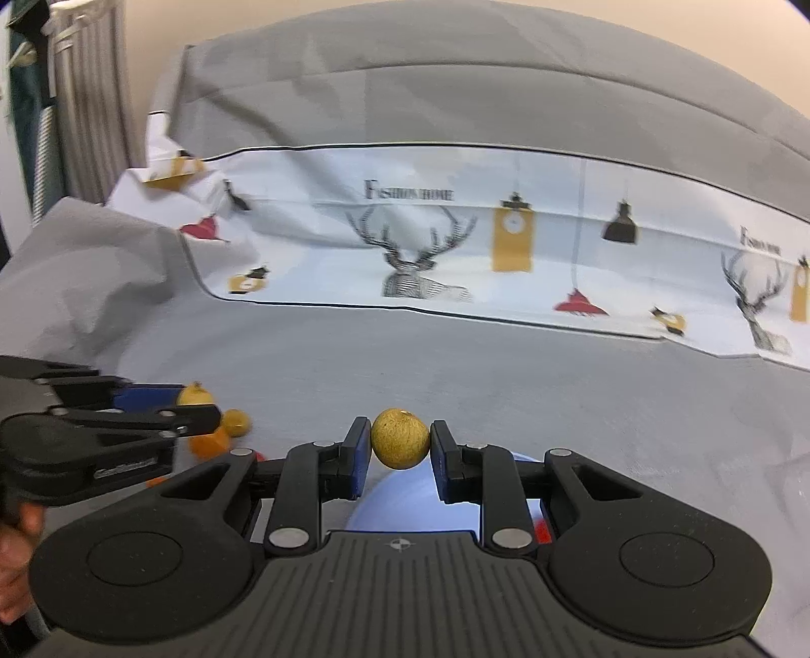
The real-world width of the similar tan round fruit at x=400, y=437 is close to 2.3 cm.
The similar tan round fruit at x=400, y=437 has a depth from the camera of 13.1 cm.
